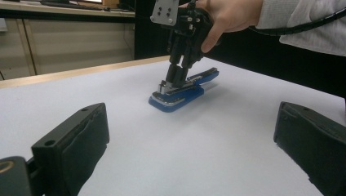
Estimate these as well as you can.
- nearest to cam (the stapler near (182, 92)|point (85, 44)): The stapler near (182, 92)
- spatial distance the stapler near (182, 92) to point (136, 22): 1.459 metres
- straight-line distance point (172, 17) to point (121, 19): 1.594 metres
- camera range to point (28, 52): 1.260 metres
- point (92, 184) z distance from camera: 0.179 metres
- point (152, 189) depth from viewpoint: 0.184 metres
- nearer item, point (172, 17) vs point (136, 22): Point (172, 17)
